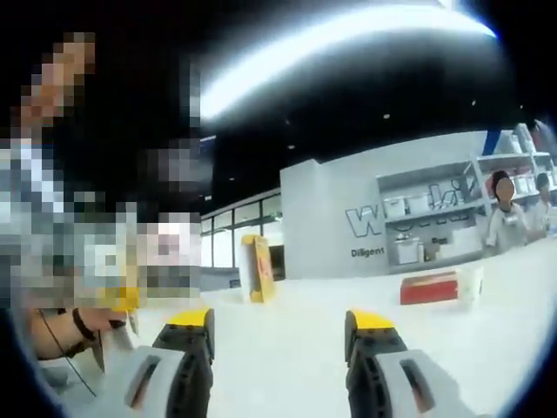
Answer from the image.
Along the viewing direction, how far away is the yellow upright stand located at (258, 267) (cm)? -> It's roughly 63.3 centimetres from the lens.
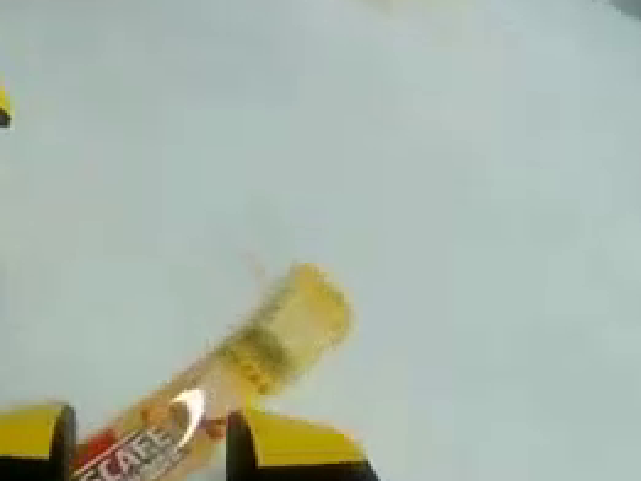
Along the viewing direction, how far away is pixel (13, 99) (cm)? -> It's roughly 22.4 centimetres from the lens.
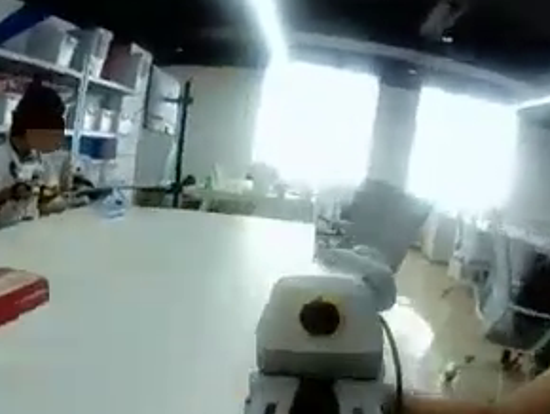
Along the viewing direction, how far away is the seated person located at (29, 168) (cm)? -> It's roughly 156.1 centimetres from the lens.
